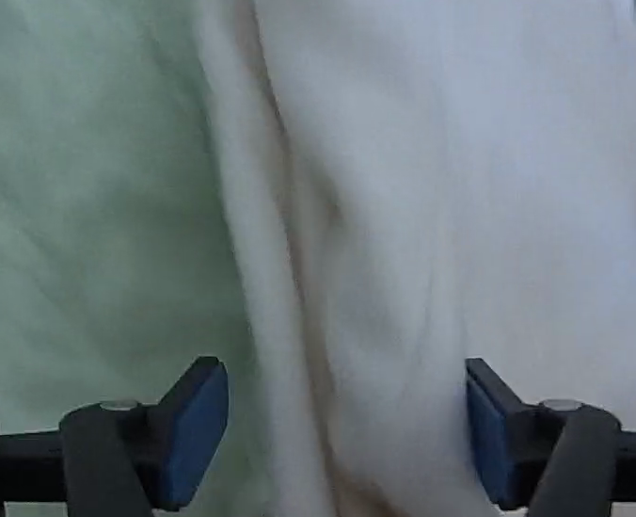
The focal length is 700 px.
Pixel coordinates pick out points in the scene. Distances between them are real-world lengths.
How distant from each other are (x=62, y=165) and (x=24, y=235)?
2.8cm

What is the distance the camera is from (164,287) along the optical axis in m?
0.209

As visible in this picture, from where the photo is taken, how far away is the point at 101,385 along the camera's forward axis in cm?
18.6

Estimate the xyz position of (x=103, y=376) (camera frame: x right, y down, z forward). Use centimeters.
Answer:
(-5.9, 3.2, 18.7)

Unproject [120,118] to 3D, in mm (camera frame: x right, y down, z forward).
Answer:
(-66, -46, 227)

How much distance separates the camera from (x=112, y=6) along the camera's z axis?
24.3cm

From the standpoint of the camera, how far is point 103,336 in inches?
7.56

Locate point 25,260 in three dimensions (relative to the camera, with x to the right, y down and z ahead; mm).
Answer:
(-83, 1, 190)

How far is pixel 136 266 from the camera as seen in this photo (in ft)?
0.679

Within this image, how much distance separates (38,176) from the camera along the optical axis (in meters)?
0.202

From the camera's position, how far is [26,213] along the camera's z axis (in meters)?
0.195

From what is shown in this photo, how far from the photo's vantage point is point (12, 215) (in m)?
0.193

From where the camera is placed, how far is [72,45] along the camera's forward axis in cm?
22.7
